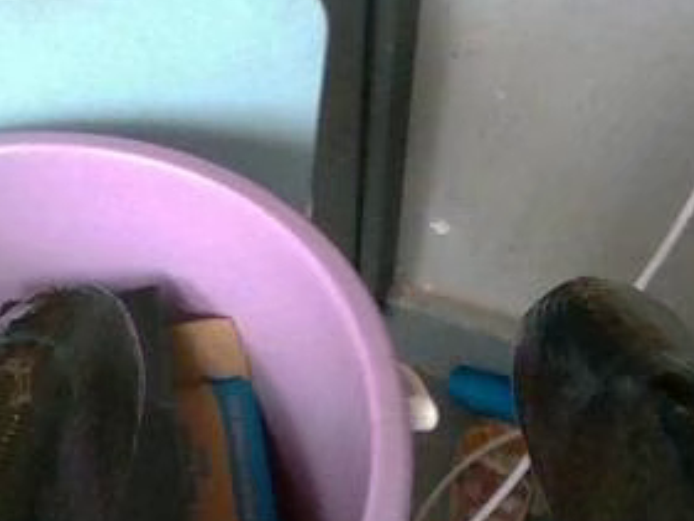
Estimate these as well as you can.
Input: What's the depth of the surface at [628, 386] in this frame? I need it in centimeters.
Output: 8.2 centimeters
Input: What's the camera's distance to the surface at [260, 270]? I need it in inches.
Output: 17.2 inches
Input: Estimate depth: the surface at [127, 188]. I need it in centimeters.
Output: 45.1 centimeters
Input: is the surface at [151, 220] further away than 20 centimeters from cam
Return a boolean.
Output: True
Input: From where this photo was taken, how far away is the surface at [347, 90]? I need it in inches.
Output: 34.2 inches
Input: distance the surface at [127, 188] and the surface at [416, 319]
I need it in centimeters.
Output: 63.1 centimeters
